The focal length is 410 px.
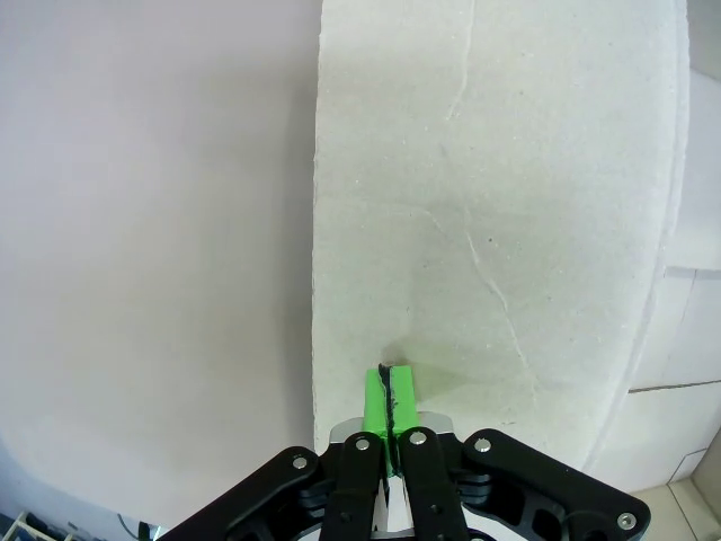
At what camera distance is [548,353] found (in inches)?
6.14

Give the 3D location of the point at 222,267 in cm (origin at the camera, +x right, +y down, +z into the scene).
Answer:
(-7.5, -0.4, 21.7)

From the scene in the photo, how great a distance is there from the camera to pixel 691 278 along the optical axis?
0.208 m

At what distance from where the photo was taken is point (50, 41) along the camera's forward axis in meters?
0.170

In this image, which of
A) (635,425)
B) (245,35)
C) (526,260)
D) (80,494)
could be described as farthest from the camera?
(80,494)

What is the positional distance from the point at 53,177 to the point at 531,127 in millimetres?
263

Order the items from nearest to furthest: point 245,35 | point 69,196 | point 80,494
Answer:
point 245,35
point 69,196
point 80,494

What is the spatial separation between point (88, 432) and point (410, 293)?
30.1cm

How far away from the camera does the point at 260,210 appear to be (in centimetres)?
20.5

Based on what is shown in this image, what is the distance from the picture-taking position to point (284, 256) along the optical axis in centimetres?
21.4

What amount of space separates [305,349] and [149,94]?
170 mm

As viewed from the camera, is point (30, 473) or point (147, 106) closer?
point (147, 106)

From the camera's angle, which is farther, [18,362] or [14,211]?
[18,362]

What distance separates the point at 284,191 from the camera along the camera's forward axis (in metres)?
0.202

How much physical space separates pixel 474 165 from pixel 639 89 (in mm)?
77

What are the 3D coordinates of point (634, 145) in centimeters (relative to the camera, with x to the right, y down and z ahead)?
(10.7, -5.0, 12.6)

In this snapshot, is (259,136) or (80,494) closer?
(259,136)

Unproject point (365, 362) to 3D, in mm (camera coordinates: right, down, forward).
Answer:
(3, 36, 166)

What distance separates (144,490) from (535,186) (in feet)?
1.223

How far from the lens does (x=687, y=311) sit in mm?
215

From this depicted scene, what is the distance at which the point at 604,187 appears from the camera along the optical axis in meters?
0.133

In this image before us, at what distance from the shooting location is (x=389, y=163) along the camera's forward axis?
140mm

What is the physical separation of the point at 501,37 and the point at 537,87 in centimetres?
2.2
